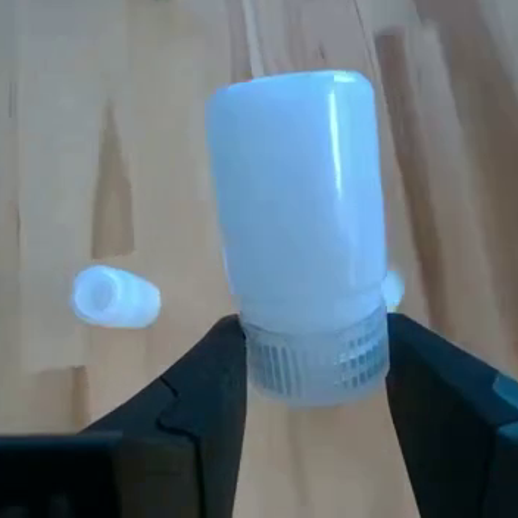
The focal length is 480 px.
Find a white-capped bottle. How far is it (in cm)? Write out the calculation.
Pixel: (290, 121)
Edge pixels: (287, 74), (314, 404)
Size in pixels = √((314 - 287)² + (404 - 74)²) = 331 px
Physical size ≈ 6.3 cm
Distance from the camera = focal length · physical size / size in pixels = 480 · 6.3 / 331 = 9.1 cm
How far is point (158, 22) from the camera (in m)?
0.349
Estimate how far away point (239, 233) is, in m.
0.093
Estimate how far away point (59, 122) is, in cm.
34.1
